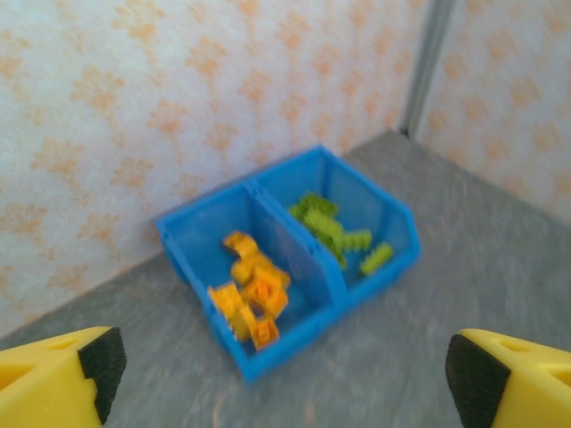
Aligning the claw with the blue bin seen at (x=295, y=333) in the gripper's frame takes 1.3 cm to the right and 24.9 cm down.
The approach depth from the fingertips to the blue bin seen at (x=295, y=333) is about 25.6 cm.
